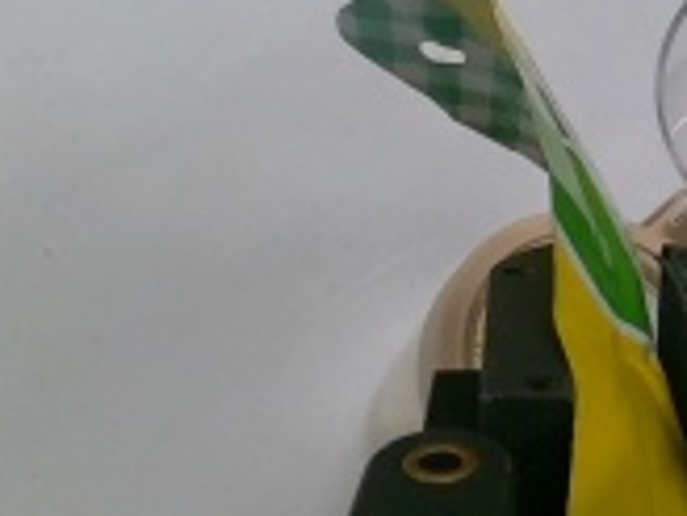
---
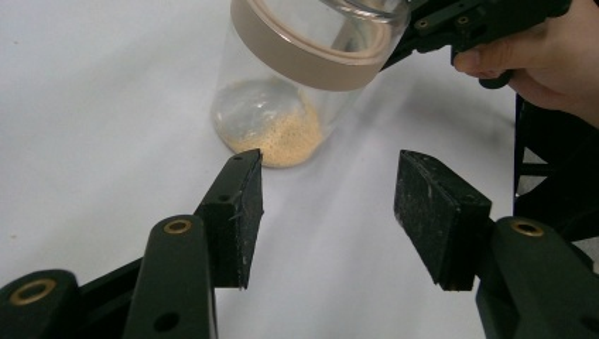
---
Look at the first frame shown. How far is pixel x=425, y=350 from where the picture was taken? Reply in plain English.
Around 29.4cm.
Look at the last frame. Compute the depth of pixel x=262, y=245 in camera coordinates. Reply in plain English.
About 17.1cm from the camera.
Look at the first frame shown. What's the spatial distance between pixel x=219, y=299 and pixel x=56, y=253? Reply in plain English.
Around 4.9cm.
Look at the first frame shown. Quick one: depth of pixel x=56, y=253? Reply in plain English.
29.5cm or so.
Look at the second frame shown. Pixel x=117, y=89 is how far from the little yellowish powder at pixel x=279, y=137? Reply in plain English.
10.5cm or so.
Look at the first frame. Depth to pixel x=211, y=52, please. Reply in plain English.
It's roughly 32.8cm from the lens.
